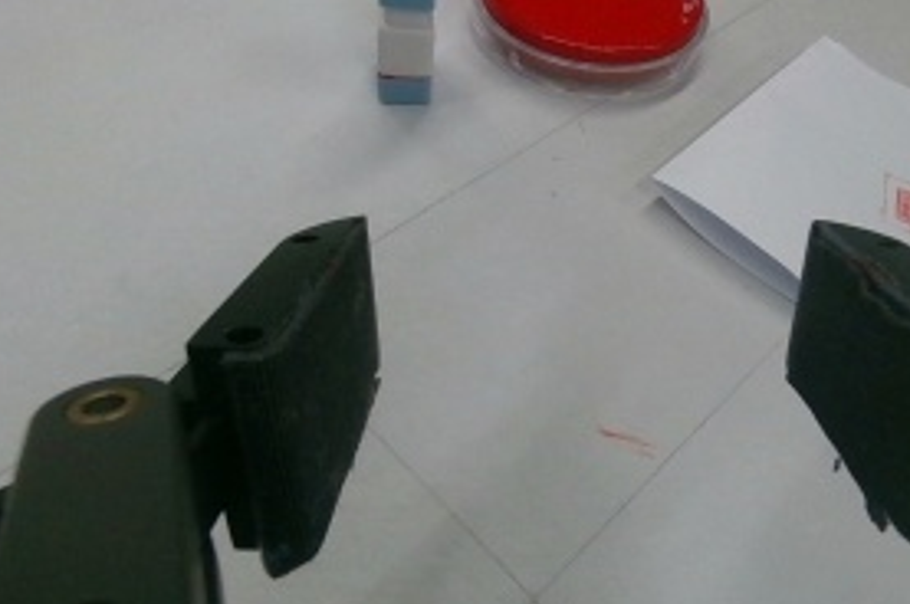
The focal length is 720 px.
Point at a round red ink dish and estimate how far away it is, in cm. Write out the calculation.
Position in the image: (589, 8)
Endpoints: (474, 19), (704, 19)
Apparent size = 704 - 474 = 230 px
Real size ≈ 7.5 cm
Depth = focal length · real size / apparent size = 720 · 7.5 / 230 = 23.5 cm
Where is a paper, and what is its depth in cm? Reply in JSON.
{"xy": [842, 149], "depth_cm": 21.5}
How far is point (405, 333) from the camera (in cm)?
17.1
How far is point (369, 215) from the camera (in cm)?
19.0
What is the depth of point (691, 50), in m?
0.237
